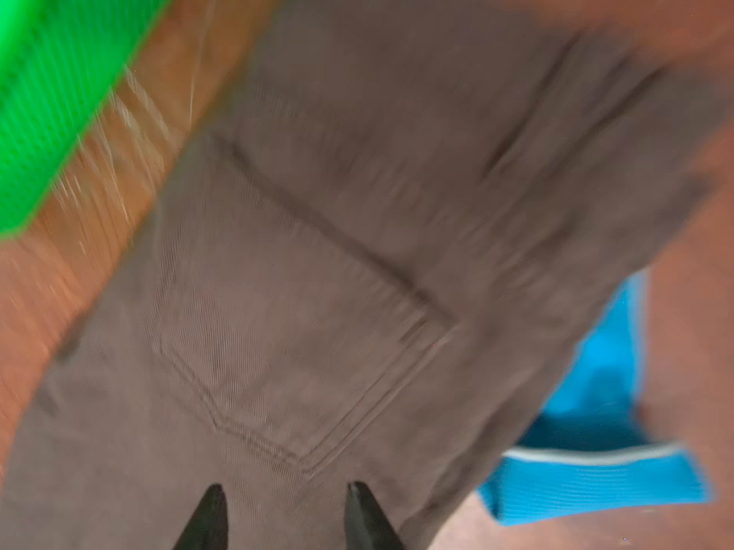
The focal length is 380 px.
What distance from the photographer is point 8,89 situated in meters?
0.153

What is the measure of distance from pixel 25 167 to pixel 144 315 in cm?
10.6

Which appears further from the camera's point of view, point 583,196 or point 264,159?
point 264,159

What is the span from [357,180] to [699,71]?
0.133 m

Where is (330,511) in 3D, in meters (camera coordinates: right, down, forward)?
(-0.021, 0.124, 0.210)

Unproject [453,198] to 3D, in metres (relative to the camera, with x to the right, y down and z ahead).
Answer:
(0.035, -0.030, 0.175)

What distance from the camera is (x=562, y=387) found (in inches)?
6.93

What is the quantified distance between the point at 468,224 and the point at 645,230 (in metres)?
0.071

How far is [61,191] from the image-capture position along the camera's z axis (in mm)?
226

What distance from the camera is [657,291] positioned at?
183 millimetres

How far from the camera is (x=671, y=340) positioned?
18.5 centimetres

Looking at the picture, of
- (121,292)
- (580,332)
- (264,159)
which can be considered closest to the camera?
(580,332)

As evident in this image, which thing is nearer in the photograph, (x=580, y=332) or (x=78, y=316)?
(x=580, y=332)

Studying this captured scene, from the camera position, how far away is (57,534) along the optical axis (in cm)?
25.3

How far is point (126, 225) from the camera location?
0.719ft

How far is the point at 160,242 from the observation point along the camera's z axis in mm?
215

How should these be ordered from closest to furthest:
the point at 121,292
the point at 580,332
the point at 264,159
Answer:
the point at 580,332 → the point at 264,159 → the point at 121,292

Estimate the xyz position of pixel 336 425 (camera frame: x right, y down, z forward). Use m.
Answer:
(-0.017, 0.074, 0.199)

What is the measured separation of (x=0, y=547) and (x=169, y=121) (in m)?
0.370

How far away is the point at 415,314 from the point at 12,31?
19.2 centimetres

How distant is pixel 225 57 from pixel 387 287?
146 mm

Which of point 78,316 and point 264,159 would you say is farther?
point 78,316

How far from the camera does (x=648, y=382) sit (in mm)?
187
